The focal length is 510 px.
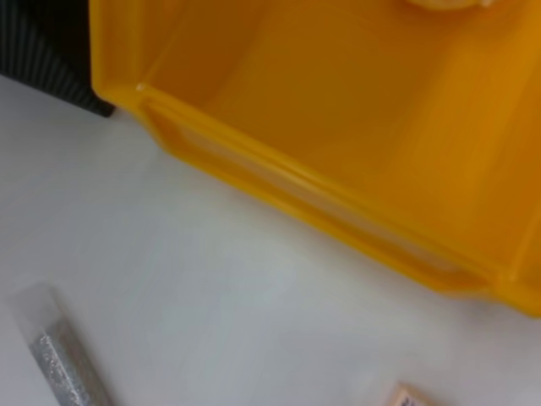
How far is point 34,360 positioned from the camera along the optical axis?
0.190m

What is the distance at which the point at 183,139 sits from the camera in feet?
0.557

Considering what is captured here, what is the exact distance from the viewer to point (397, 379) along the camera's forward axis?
19.0 cm

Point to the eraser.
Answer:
(412, 396)

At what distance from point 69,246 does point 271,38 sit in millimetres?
118

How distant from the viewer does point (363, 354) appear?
192 mm

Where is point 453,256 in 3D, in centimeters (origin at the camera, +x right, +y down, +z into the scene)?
(5.0, 1.5, 14.5)

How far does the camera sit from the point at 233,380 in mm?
189

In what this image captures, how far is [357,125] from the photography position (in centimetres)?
21.1

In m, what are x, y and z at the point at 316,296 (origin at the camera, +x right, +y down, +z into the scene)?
(0.016, 0.035, 0.197)

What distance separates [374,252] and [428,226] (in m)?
0.041

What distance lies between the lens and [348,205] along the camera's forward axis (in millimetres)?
147

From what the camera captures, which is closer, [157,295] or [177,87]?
[177,87]

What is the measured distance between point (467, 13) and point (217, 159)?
0.132 metres

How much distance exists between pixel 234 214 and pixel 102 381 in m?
0.078

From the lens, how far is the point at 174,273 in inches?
7.81
